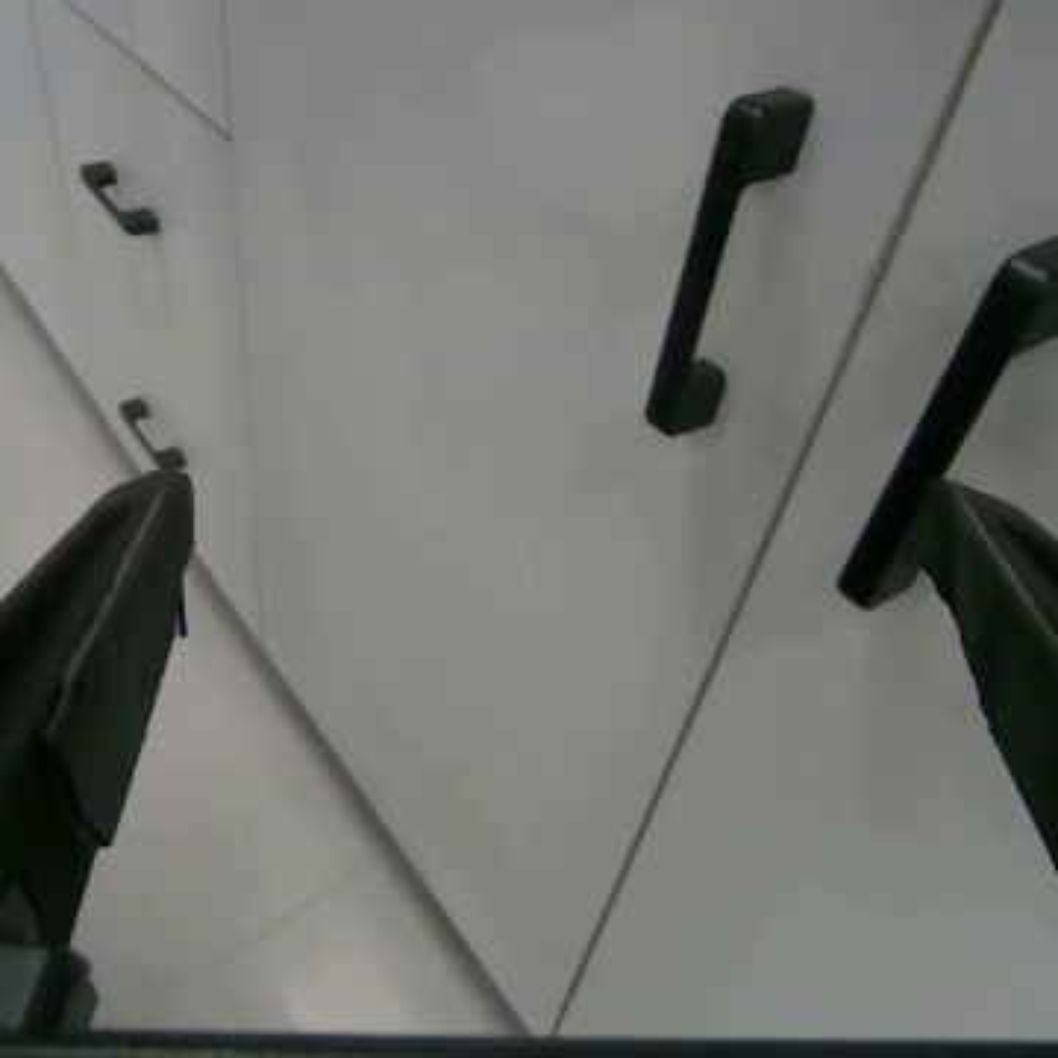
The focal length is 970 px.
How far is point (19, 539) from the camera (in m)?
1.04
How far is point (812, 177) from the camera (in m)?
0.26
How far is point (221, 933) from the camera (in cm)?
76.0
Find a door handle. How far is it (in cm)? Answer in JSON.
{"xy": [136, 221], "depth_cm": 69.1}
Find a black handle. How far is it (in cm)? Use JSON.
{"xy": [765, 119], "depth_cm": 24.3}
